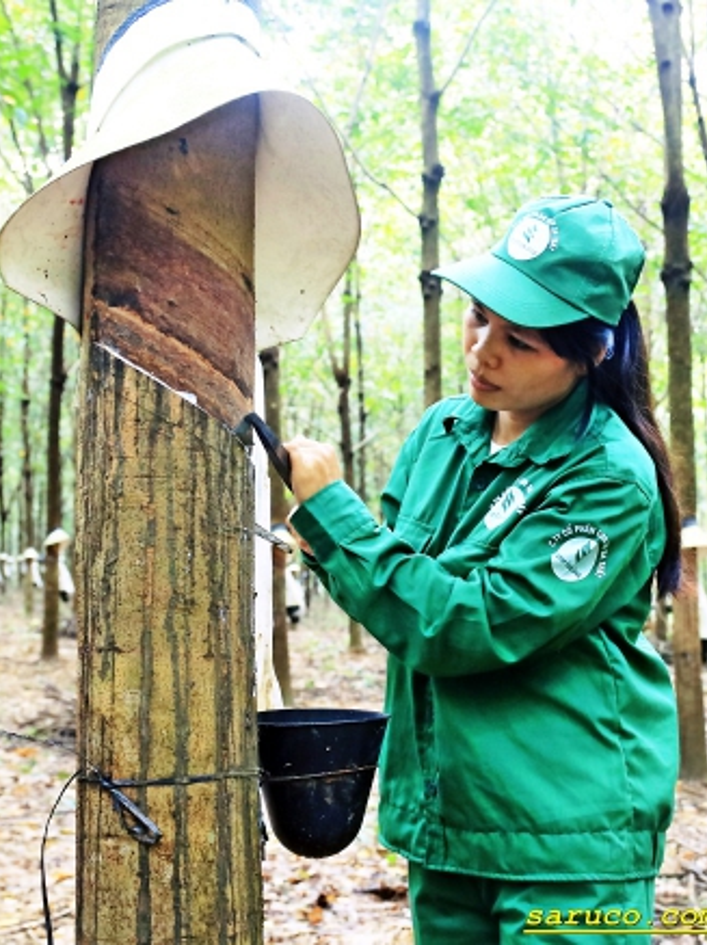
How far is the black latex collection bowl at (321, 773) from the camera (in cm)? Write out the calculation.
Edges: (321, 708), (321, 858)
Real span ≈ 24.2 cm
Span in pixels = 858 − 708 = 150 px
Focal length ≈ 930 px
Depth = focal length × real span / span in pixels = 930 × 24.2 / 150 = 150.0 cm
